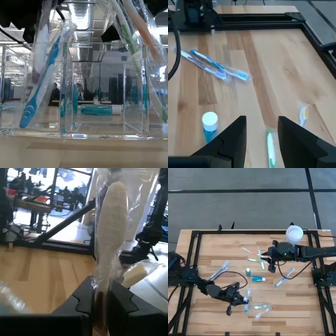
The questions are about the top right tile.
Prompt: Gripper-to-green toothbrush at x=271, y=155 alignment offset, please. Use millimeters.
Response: right 34; down 153

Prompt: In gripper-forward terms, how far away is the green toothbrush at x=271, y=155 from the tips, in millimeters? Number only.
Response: 147

